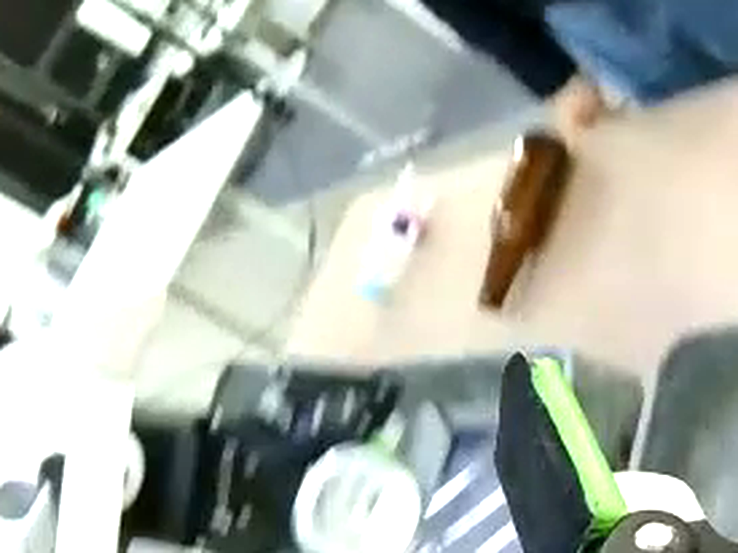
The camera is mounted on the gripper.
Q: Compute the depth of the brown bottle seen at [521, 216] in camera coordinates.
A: approximately 950 millimeters
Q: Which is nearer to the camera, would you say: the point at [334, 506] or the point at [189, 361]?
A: the point at [334, 506]
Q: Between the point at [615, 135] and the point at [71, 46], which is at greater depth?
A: the point at [71, 46]
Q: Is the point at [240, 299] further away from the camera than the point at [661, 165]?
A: yes
